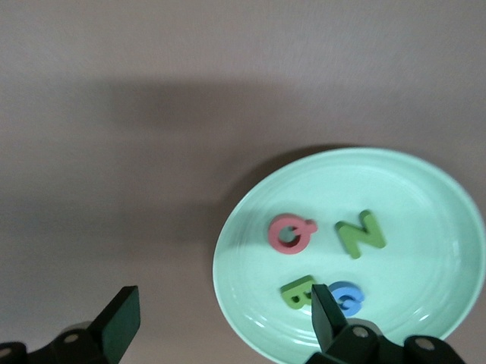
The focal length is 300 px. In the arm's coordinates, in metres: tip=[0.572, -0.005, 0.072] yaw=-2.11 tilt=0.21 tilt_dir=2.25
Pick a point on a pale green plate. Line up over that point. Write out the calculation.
Pale green plate: at (421, 282)
Where the gripper would land: (235, 236)
Error right in the picture ≈ 0.151 m
Error up in the picture ≈ -0.046 m
Picture right, in the arm's axes = (cos(yaw), sin(yaw)) = (cos(-2.11), sin(-2.11)) = (-0.513, -0.858)
Picture up, in the arm's axes = (-sin(yaw), cos(yaw)) = (0.858, -0.513)
Move = error right × picture right + error up × picture up = 0.151 × (-0.513, -0.858) + (-0.046) × (0.858, -0.513) = (-0.117, -0.106) m
Goal = tip + move = (0.572, -0.005) + (-0.117, -0.106) = (0.455, -0.111) m
Distance to move = √((-0.117)² + (-0.106)²) = 0.158 m
Lined up to begin with (within 0.02 m)? 0.158 ≥ 0.02, so no
